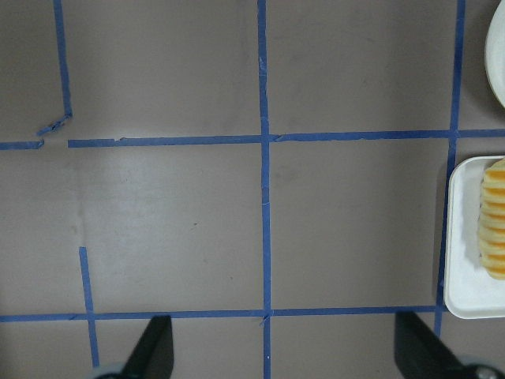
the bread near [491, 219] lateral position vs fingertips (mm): 282 right
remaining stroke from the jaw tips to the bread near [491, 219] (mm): 291
